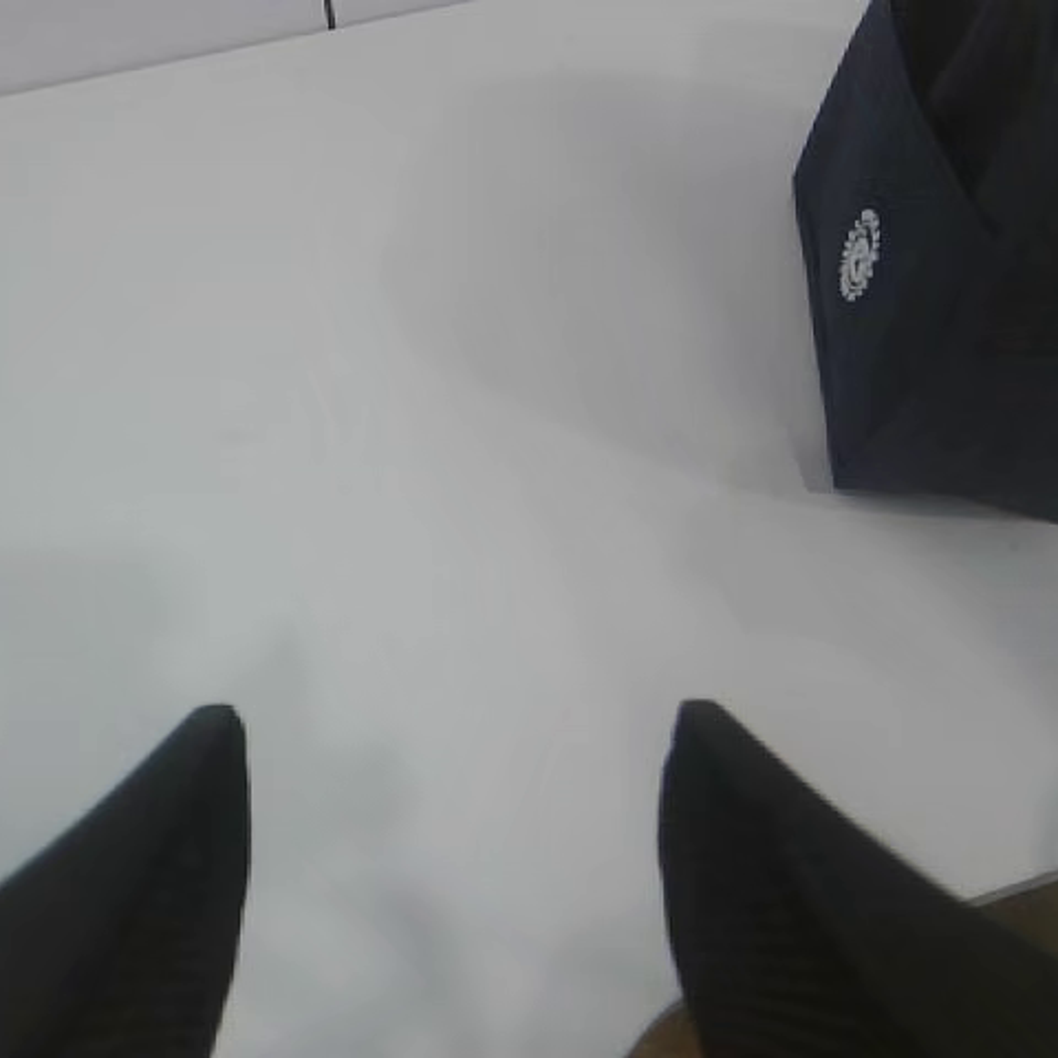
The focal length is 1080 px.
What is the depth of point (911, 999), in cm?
6.6
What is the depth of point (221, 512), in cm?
47.2
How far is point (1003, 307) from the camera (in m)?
0.349
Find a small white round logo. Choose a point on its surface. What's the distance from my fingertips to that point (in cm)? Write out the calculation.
Where the fingertips would meet: pixel (451, 778), depth ≈ 12.0 cm
Small white round logo: pixel (860, 254), depth ≈ 43.2 cm
Ahead = object depth - fingertip depth = 43.2 - 12.0 = 31.2 cm
Right of the fingertips ≈ 16.8 cm
Down from the fingertips ≈ -12.6 cm
Distance = √(ahead² + right² + down²) = √(31.2² + 16.8² + (-12.6)²) = 37.6 cm
